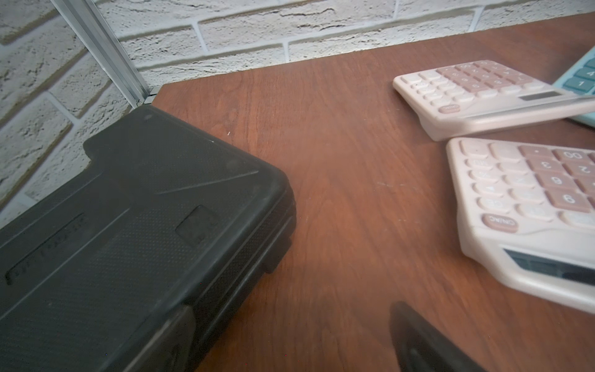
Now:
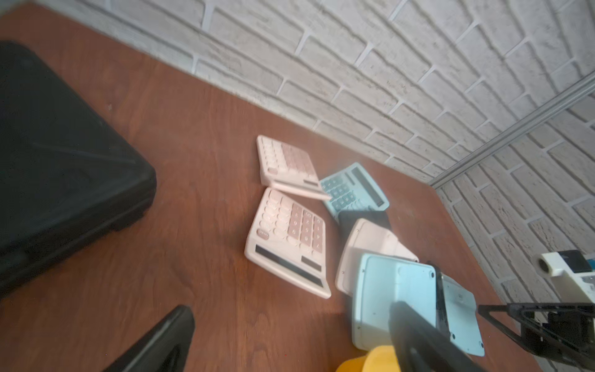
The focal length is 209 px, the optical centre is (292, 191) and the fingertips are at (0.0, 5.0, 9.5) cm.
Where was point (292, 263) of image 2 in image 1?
out of view
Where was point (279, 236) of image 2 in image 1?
[540, 219]
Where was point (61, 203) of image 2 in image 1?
[192, 260]
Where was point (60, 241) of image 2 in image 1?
[215, 303]
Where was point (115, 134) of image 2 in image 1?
[231, 146]
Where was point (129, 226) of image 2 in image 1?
[280, 261]
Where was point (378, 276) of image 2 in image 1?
out of view
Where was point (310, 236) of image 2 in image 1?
out of view
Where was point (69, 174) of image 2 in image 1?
[194, 216]
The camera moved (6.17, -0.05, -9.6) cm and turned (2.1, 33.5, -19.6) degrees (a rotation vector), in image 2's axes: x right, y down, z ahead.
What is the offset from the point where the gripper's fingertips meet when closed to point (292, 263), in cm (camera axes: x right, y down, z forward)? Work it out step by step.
Match in image 1: out of view, so can't triangulate
Estimated depth ≈ 26.9 cm
Right of the camera ≈ -0.1 cm
Down from the camera ≈ 8.6 cm
Offset = (right, down, depth) − fingertips = (-0.1, 8.6, 26.9) − (0.0, 5.0, 9.5) = (-0.1, 3.6, 17.4) cm
Between the fingers? no
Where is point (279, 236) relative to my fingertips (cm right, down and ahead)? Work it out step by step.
Match in image 1: (540, 219)
Lens distortion: small
With the camera's turn undone = (540, 219) rotated by (-2.1, -33.5, 19.6) degrees = (340, 256)
Disparity in x = 340 − 279 = 61 px
Pixels from centre = 340 − 292 = 48 px
Depth = (focal length × move right − pixels from centre × move ahead) ÷ disparity = (209 × 6.17 − 48 × (-9.6)) ÷ 61 = (1289.53 − (-460.8)) ÷ 61 = 1750.33 ÷ 61 = 28.7 cm
Right of the camera ≈ -1.9 cm
Down from the camera ≈ 5.8 cm
Offset = (right, down, depth) − fingertips = (-1.9, 5.8, 28.7) − (0.0, 5.0, 9.5) = (-1.9, 0.8, 19.2) cm
Between the fingers? no
